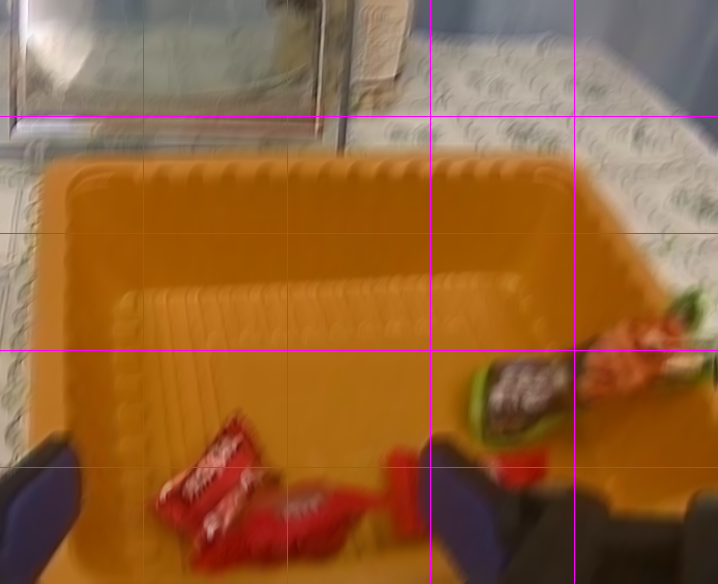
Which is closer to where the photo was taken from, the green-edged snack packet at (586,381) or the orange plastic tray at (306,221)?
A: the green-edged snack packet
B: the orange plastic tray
A
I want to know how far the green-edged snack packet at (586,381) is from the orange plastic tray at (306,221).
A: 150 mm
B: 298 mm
A
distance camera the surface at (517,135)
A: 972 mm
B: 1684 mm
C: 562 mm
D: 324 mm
C
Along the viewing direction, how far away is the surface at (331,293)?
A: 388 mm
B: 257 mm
A
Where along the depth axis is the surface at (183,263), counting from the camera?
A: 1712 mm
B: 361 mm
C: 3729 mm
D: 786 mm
B
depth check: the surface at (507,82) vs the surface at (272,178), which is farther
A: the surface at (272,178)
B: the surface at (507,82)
B
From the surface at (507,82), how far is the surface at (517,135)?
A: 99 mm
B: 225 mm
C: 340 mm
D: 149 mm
A
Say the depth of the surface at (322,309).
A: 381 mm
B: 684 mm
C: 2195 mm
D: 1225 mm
A
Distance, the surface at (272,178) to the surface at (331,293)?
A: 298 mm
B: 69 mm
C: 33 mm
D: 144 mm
B
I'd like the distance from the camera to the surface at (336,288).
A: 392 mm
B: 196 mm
A
